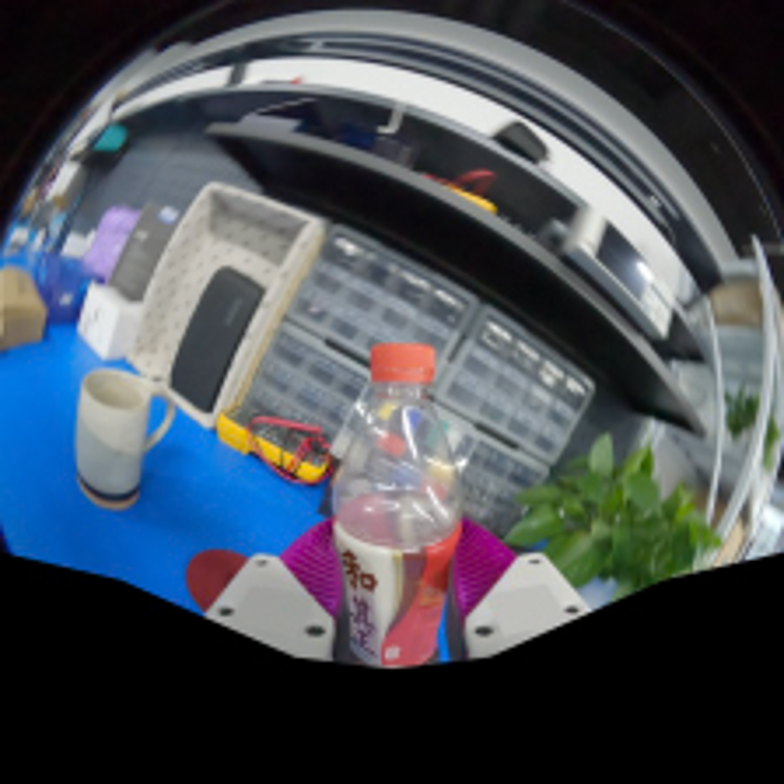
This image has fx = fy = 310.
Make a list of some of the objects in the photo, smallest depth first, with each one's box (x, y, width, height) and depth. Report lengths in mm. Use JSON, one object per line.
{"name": "red round object", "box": [186, 550, 62, 62], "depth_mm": 184}
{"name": "black speaker", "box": [172, 266, 94, 147], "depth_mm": 385}
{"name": "yellow multimeter", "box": [217, 410, 115, 73], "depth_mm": 407}
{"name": "beige storage basket", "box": [130, 182, 196, 245], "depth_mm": 447}

